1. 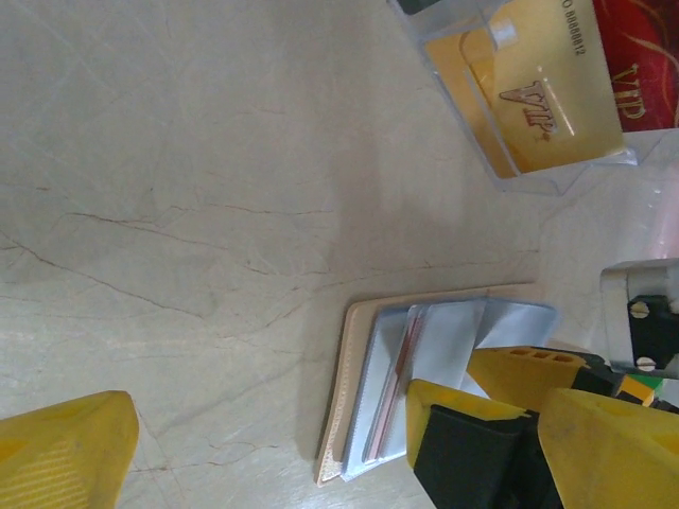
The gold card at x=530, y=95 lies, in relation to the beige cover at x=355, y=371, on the right side of it in the image.
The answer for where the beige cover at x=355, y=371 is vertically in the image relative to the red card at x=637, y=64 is down.
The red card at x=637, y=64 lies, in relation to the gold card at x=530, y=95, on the right side of it in the image.
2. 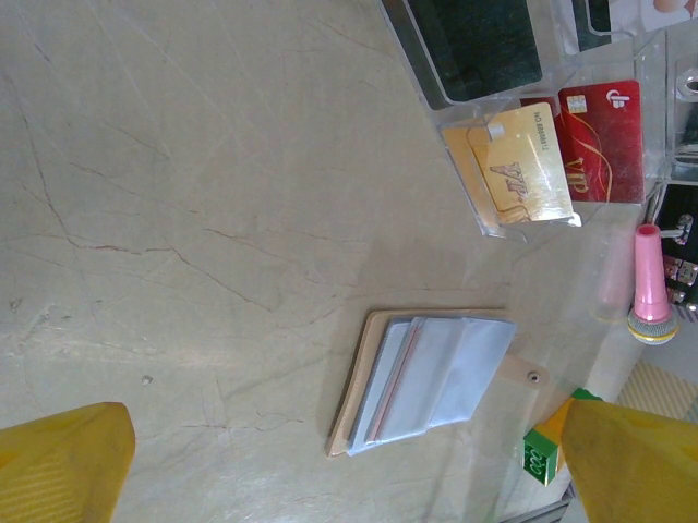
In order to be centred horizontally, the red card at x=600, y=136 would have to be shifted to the left.
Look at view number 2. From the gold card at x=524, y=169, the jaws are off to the left as seen in the photo.
